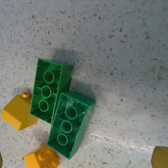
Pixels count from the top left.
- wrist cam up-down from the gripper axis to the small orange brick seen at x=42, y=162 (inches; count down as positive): +2.8
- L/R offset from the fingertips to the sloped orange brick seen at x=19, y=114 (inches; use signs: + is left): +2.5
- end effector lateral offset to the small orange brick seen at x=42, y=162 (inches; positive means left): +1.5
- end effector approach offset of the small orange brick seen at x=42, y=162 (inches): 2.3
